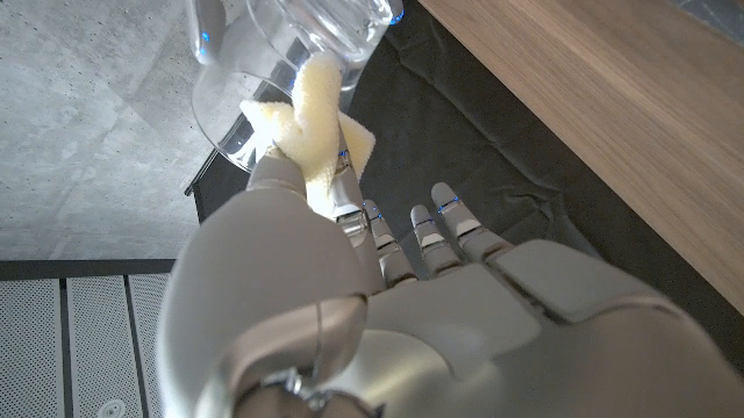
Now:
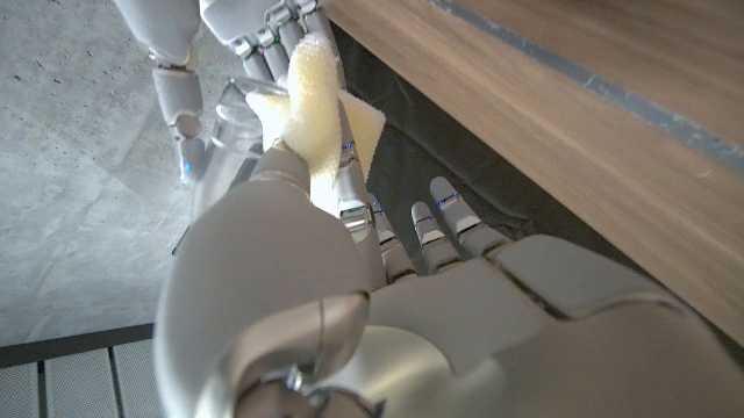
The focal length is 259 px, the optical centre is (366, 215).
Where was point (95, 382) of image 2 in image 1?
[112, 304]
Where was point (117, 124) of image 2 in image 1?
[133, 49]
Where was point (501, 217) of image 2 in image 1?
[528, 187]
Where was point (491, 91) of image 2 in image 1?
[544, 29]
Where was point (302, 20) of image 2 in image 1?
out of view
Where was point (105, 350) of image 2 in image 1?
[121, 277]
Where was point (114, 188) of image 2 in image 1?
[129, 118]
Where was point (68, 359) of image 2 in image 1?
[87, 280]
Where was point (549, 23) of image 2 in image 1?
out of view
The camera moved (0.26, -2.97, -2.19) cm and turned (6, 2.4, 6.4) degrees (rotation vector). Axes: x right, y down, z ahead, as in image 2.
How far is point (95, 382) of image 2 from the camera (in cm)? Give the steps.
In image 1: (112, 304)
Lens distortion: small, but non-square pixels can throw off triangulation
Depth ≈ 99.6 cm
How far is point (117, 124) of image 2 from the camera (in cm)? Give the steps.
In image 1: (133, 49)
Lens distortion: small, but non-square pixels can throw off triangulation
Depth ≈ 70.7 cm
